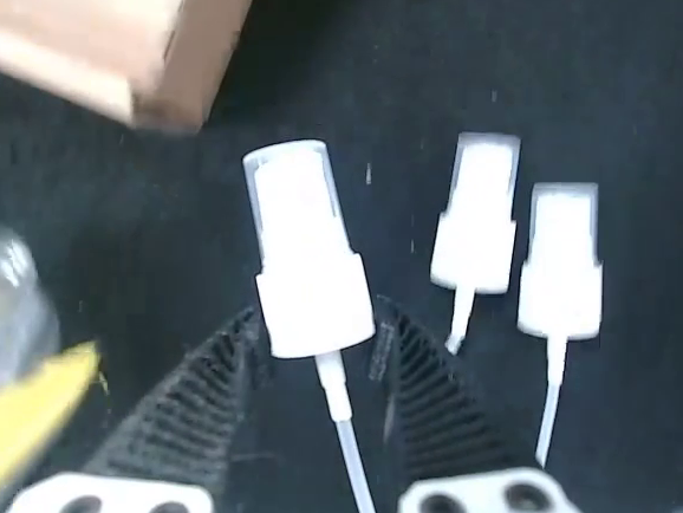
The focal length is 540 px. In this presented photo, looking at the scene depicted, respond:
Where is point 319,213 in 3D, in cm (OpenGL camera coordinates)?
(-0.5, 1.0, -11.8)

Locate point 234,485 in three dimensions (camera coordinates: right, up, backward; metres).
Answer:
(-0.016, -0.034, -0.081)

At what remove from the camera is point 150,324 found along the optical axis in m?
0.181

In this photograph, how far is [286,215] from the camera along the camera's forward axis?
0.117 m

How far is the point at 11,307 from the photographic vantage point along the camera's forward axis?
135 millimetres

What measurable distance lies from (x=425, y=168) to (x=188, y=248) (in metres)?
0.081

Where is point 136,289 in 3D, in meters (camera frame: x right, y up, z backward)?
(-0.068, -0.011, -0.179)

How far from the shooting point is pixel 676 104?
0.514 ft

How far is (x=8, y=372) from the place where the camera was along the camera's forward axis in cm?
13.5

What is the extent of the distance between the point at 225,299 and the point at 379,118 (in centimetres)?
7.7

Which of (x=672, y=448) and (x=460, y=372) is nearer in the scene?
(x=460, y=372)

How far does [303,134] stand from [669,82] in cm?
10.9

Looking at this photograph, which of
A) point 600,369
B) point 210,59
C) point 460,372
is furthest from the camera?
point 600,369

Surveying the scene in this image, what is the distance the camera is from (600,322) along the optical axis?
0.170 meters

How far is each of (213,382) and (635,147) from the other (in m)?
0.138

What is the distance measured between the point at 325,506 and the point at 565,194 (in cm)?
13.2

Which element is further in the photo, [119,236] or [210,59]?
[119,236]

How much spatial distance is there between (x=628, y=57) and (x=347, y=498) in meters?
0.167

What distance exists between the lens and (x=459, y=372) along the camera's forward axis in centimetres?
10.6

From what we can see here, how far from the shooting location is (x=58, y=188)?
0.174 m

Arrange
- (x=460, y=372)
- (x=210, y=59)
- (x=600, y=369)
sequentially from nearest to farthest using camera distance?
(x=460, y=372) → (x=210, y=59) → (x=600, y=369)

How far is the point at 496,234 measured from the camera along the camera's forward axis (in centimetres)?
15.4
